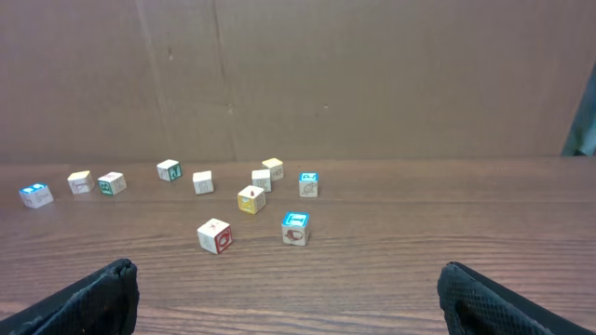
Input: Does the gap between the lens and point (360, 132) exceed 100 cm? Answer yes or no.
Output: No
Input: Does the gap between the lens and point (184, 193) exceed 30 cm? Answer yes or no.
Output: Yes
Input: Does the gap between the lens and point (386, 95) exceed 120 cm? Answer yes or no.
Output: No
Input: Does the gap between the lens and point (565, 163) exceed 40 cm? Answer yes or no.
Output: Yes
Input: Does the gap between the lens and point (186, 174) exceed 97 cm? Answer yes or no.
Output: No
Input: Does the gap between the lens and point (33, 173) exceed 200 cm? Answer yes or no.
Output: No
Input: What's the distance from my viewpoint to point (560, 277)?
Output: 31.9 cm
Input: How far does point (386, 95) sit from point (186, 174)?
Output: 42.0 cm
